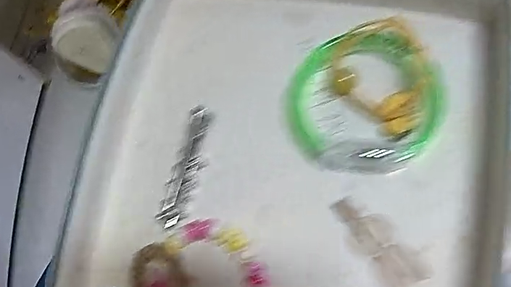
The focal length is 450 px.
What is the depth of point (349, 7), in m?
0.257
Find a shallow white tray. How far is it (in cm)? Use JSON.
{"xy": [218, 35], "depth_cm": 26.0}
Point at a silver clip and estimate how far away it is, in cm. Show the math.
Location: (182, 178)
Edge pixels: (166, 229), (205, 109)
Span in pixels = sqrt((205 - 166)^2 + (229 - 109)^2) = 126 px
Physical span: about 7.0 cm
Distance = focal length * physical span / span in pixels = 450 * 7.0 / 126 = 25.0 cm
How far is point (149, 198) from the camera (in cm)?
23.4
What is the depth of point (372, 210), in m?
0.221
